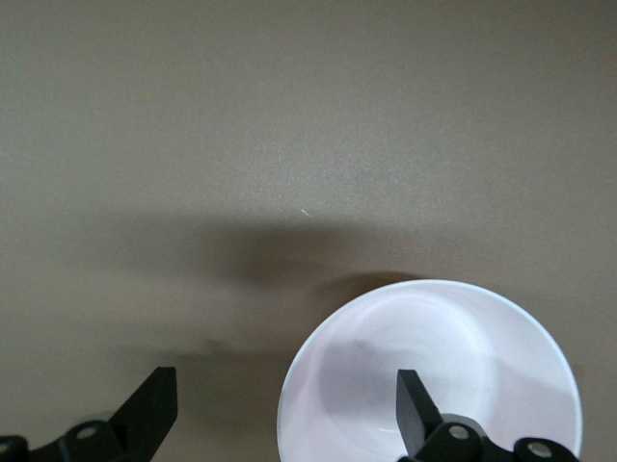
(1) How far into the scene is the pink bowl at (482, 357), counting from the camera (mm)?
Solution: 186 mm
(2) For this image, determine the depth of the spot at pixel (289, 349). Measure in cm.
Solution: 19.2 cm
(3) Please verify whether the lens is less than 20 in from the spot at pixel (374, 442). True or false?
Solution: true
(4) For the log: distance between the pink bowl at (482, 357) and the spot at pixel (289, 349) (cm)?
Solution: 9.7 cm
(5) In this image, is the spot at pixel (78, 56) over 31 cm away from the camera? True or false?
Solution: false
